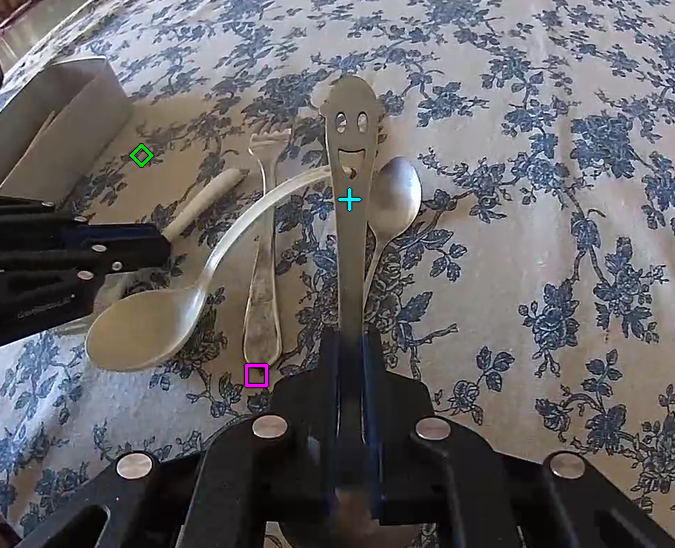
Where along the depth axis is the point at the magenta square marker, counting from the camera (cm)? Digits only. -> 19.6
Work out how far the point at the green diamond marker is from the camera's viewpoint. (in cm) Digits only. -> 29.6
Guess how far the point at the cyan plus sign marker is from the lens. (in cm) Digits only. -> 12.4
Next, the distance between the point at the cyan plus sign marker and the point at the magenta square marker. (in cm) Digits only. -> 10.8
